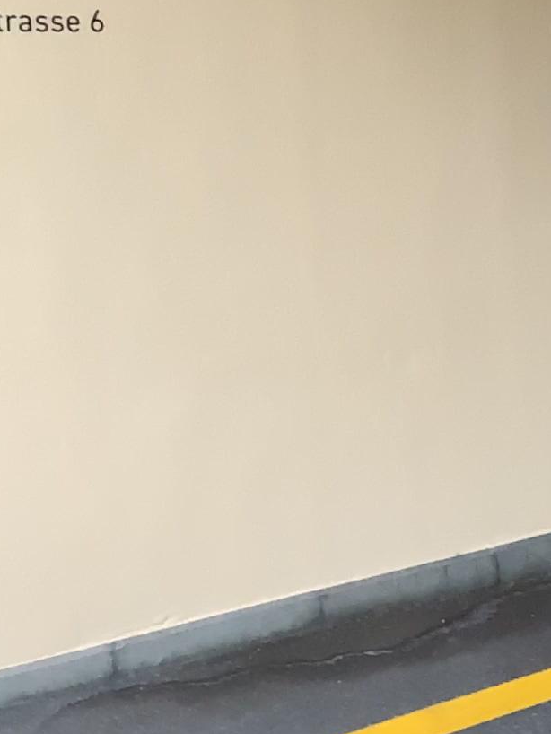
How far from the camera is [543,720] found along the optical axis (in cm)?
347

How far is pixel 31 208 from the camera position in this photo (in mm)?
3734

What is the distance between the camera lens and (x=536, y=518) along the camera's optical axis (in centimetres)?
462

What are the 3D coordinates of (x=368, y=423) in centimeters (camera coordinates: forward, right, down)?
(430, 28, 17)

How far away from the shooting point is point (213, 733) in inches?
139

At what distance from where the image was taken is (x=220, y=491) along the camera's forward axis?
410 cm

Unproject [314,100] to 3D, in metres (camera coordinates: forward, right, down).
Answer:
(4.08, 0.11, -0.77)

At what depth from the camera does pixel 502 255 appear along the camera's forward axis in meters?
4.44

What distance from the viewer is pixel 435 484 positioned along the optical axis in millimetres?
4434

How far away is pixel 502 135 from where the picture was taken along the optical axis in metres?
4.38

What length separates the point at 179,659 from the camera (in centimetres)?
399
